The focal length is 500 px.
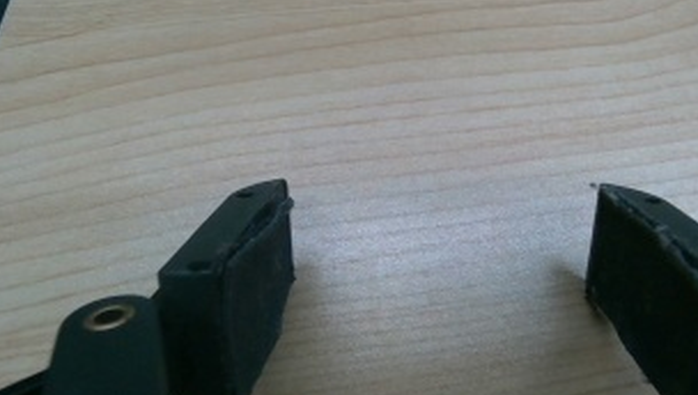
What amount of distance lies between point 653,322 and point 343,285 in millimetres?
58

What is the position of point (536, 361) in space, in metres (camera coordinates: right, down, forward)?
(0.037, 0.032, 0.094)

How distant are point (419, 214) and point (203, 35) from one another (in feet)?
0.267

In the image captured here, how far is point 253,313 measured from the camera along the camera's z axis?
2.90 inches

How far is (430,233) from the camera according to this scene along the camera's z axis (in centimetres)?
10.9

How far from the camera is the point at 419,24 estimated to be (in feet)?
0.463

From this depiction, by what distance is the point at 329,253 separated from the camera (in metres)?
0.109

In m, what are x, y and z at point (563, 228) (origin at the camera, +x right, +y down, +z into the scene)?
(0.048, 0.007, 0.108)

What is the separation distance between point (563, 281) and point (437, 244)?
0.091 ft

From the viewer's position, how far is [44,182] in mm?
121

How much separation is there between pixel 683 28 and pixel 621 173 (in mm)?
58

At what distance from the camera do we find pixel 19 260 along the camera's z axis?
112mm

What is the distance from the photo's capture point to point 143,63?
139 millimetres

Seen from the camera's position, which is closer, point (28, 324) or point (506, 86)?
point (28, 324)

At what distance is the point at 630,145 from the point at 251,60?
10.1 centimetres

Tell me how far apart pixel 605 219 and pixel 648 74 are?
7.0 cm

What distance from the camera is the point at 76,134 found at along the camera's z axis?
0.128 m

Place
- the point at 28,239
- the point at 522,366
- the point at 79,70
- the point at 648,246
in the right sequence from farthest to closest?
the point at 79,70 → the point at 28,239 → the point at 522,366 → the point at 648,246

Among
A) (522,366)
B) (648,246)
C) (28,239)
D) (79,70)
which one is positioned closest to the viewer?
(648,246)

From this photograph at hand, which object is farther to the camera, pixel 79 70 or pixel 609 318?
pixel 79 70

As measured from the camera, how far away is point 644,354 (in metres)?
0.072

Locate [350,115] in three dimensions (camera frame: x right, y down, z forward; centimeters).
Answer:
(0.1, -2.1, 12.6)

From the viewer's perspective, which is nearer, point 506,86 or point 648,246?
point 648,246
